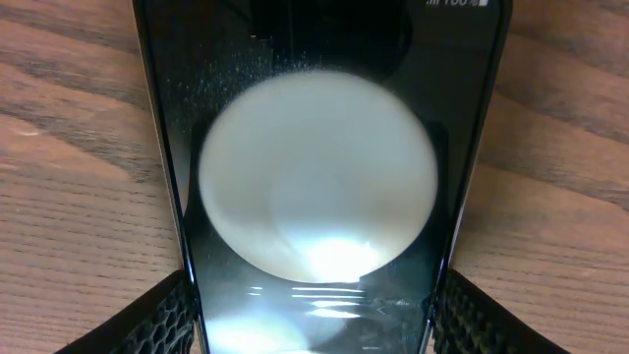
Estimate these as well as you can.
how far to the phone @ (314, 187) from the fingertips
The fingertips are 3.8 centimetres from the phone @ (314, 187).
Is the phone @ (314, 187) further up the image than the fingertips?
Yes.
